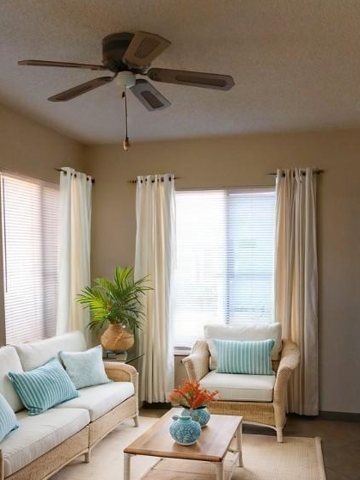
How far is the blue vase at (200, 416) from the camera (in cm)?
339.8
